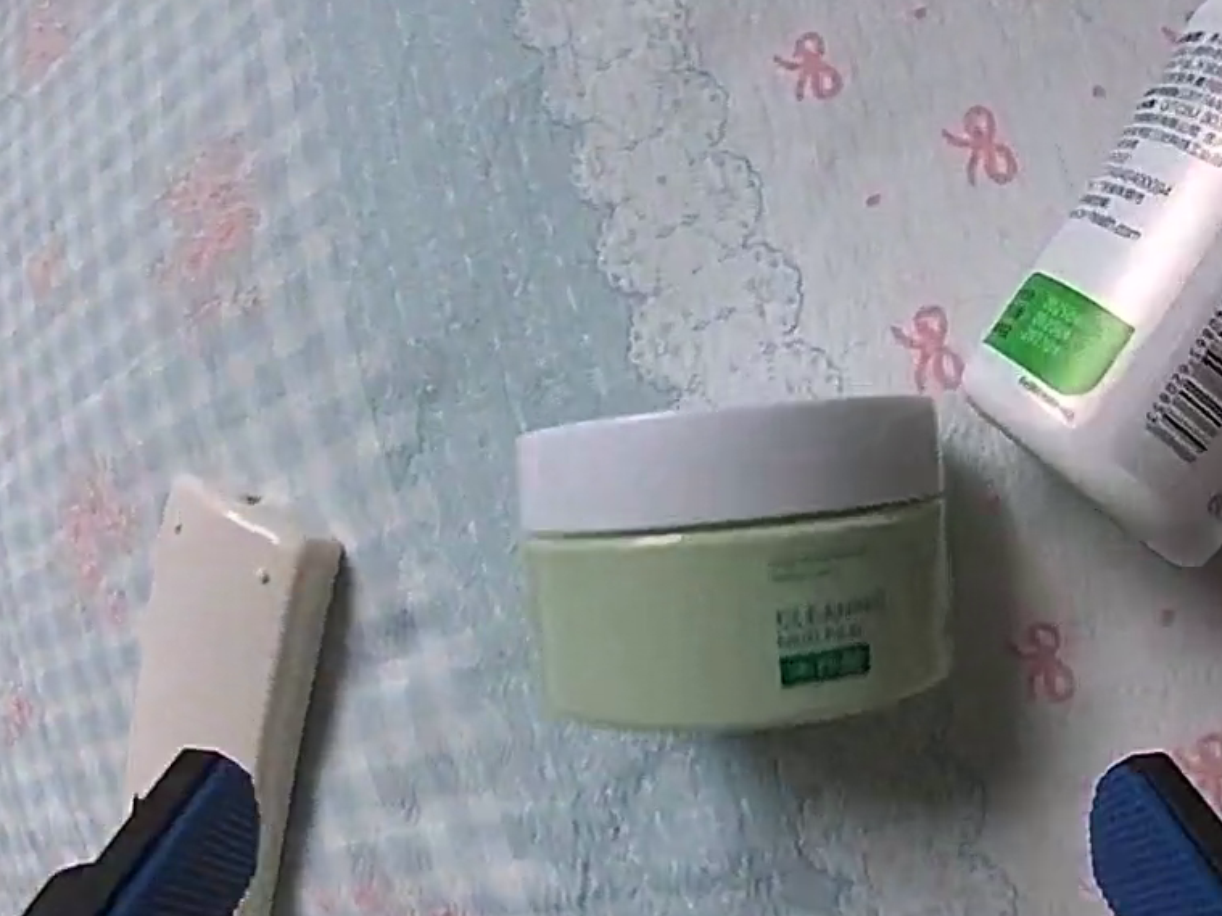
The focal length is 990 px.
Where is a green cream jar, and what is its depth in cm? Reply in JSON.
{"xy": [733, 570], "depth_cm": 12.9}
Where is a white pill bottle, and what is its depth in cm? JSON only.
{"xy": [1216, 271], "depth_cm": 11.5}
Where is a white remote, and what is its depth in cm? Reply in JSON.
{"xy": [242, 577], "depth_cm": 23.1}
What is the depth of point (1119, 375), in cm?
12.2
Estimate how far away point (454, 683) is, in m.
0.223
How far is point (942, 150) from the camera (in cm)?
17.3
